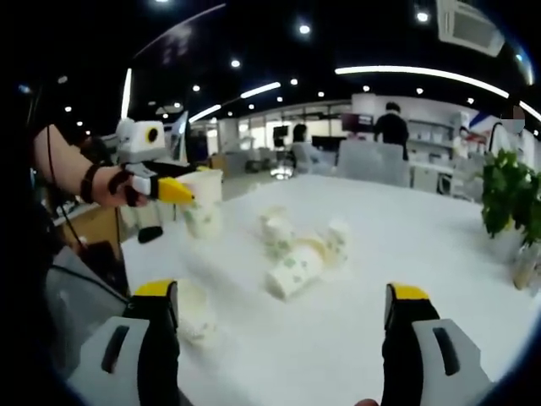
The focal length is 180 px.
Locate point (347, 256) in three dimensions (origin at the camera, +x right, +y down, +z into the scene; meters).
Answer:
(0.131, 0.099, 0.322)

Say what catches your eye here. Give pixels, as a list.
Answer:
- white table (439, 254)

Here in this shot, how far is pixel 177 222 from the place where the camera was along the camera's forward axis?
1.906 feet

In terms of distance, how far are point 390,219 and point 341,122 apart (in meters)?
2.682

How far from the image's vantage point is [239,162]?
5.268 m

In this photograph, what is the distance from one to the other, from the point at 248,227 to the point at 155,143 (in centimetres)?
36.2

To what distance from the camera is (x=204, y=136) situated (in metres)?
5.189

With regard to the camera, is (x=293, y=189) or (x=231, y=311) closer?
(x=231, y=311)

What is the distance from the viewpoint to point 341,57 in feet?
8.583

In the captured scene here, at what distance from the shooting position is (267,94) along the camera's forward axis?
16.218 feet

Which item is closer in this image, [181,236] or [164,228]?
[181,236]

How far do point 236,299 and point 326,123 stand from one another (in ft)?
18.605

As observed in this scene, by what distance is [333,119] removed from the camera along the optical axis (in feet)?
15.995

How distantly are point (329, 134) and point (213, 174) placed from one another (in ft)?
18.101

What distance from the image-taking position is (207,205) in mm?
214

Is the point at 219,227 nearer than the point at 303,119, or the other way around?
the point at 219,227

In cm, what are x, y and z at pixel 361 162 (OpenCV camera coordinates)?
(52.9, -27.7, 105.5)

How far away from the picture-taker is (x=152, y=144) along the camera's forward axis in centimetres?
21.5
